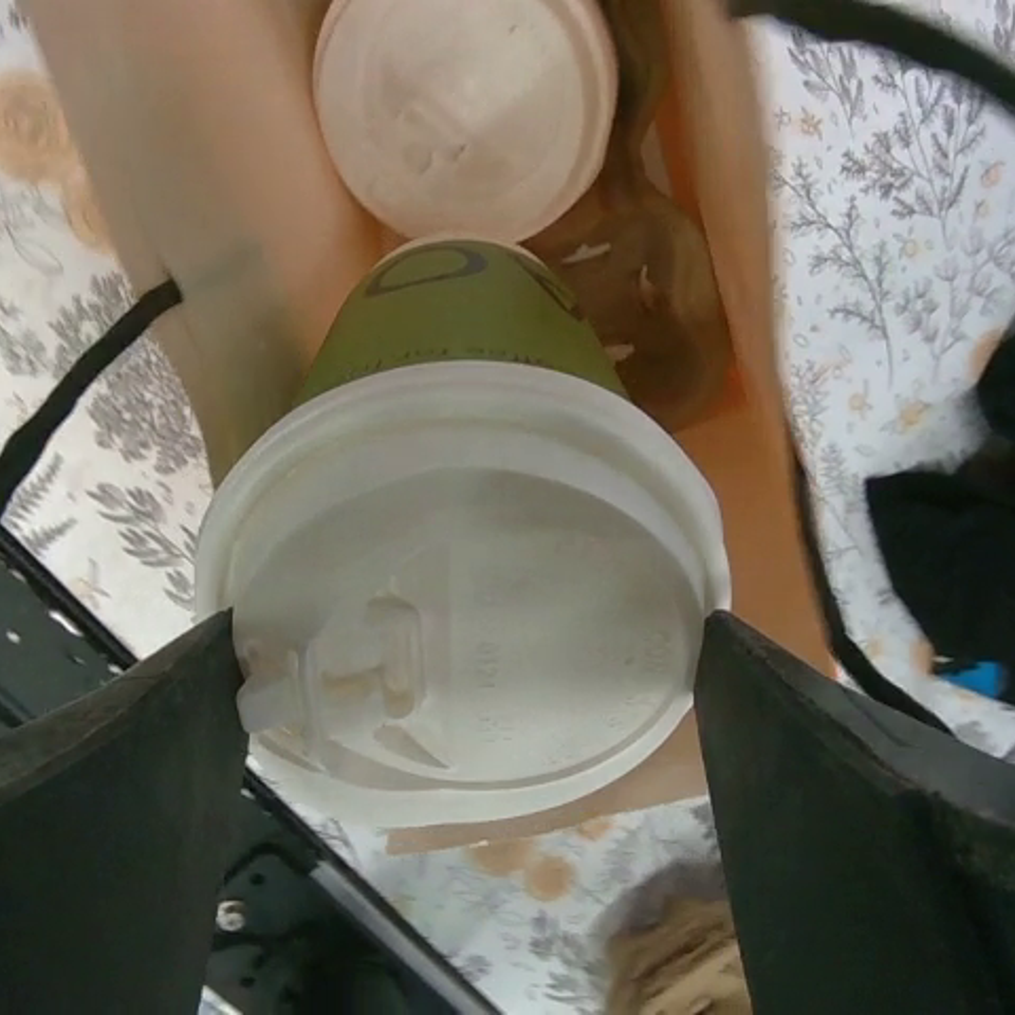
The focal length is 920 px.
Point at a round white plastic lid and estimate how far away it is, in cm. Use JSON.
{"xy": [466, 85], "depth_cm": 26.4}
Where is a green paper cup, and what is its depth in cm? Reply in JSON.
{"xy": [459, 297], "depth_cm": 17.3}
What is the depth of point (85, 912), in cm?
8.4
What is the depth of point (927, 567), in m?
0.526
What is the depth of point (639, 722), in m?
0.148
